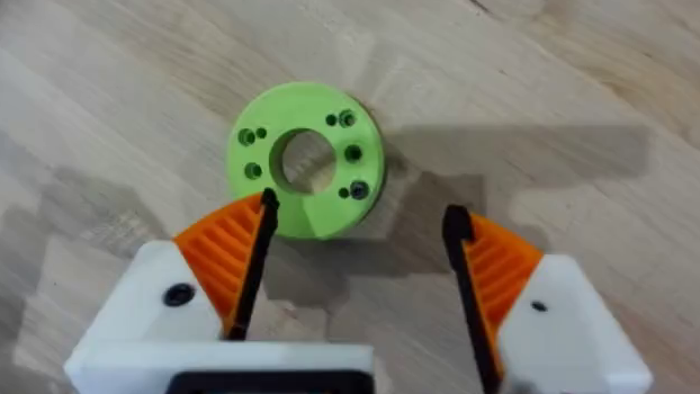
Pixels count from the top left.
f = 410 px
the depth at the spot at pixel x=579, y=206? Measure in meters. The camera is 0.228 meters from the spot at pixel x=579, y=206.
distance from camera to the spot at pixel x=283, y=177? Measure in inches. It's roughly 9.5 inches from the lens.
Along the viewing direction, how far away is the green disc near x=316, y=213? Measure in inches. Depth: 8.9 inches.
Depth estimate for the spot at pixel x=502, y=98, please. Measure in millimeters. About 227 millimeters.
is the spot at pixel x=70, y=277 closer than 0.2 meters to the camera No.
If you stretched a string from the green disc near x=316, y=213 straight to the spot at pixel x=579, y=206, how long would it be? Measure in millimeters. approx 146 millimeters
